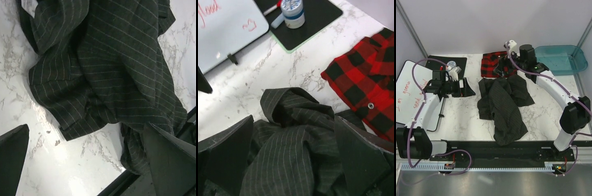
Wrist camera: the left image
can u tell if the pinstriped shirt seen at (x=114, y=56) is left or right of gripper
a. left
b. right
b
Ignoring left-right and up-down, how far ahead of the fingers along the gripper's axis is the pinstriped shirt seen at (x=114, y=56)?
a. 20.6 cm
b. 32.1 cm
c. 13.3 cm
c
